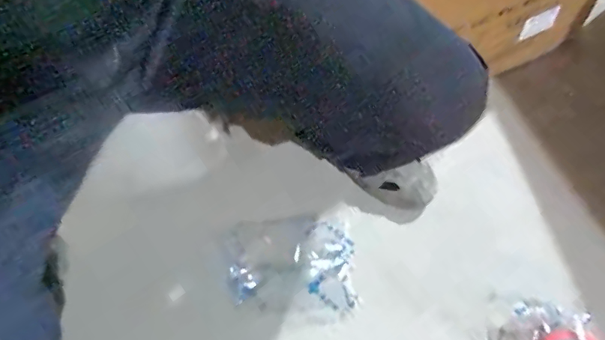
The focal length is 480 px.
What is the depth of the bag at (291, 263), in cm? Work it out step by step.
Endpoints: (223, 252), (354, 252)
Actual size ≈ 18.6 cm
Size in pixels = 354 - 223 = 131 px
Distance = focal length × actual size / size in pixels = 480 × 18.6 / 131 = 68.2 cm
